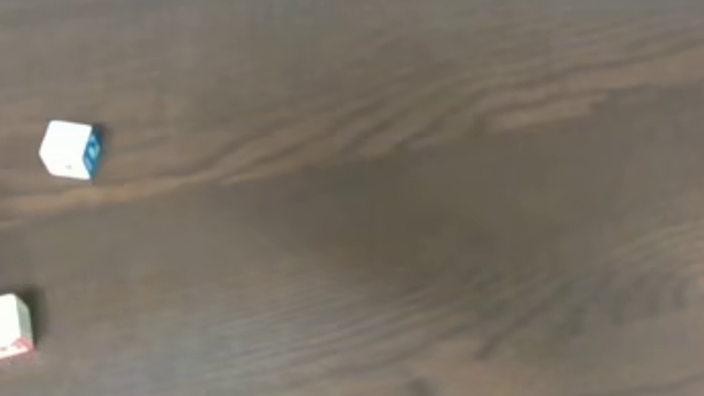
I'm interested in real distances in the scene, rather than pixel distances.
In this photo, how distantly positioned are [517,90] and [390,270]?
0.679 ft

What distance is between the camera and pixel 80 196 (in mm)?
490

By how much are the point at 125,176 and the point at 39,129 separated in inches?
3.24

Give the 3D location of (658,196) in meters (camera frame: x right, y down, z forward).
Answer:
(0.247, 0.000, 0.542)

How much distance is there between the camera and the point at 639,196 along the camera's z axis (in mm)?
540

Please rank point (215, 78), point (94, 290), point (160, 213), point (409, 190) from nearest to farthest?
1. point (94, 290)
2. point (160, 213)
3. point (409, 190)
4. point (215, 78)

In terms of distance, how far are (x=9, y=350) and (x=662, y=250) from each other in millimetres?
479

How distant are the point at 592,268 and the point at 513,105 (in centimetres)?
15.5

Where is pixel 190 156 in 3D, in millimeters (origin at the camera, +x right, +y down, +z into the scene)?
(-126, -32, 516)

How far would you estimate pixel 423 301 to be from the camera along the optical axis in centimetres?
47.7

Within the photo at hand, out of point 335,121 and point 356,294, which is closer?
point 356,294

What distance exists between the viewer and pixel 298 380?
44.0cm

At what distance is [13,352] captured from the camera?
0.421 metres

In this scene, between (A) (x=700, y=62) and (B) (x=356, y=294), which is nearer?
(B) (x=356, y=294)

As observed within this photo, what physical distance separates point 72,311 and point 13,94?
197 millimetres

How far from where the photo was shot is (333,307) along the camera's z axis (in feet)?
1.536

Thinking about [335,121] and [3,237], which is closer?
[3,237]

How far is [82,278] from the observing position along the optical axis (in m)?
0.459

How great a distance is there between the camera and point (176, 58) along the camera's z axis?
0.562 meters

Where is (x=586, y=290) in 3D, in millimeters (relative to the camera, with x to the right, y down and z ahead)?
(175, 70, 495)

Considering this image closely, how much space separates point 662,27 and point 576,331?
32.6cm

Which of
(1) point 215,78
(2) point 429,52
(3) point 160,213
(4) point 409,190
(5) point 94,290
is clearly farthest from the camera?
(2) point 429,52

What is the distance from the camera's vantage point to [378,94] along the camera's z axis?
1.849ft
